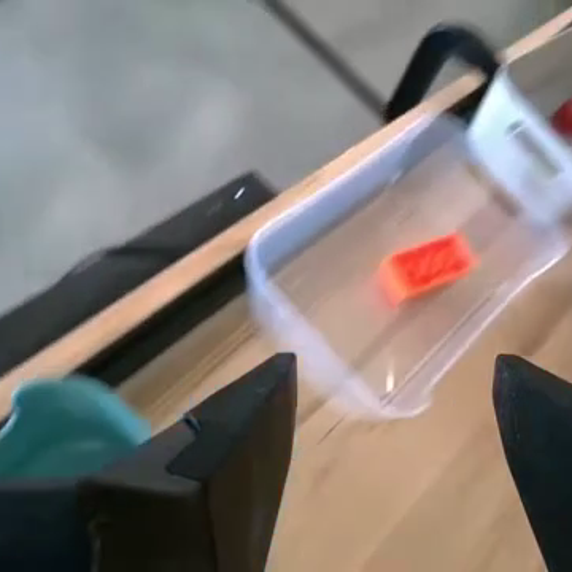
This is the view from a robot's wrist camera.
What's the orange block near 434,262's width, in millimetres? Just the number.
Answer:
34
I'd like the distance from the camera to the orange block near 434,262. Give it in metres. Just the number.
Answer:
0.389
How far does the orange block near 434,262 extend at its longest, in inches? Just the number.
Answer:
2.9
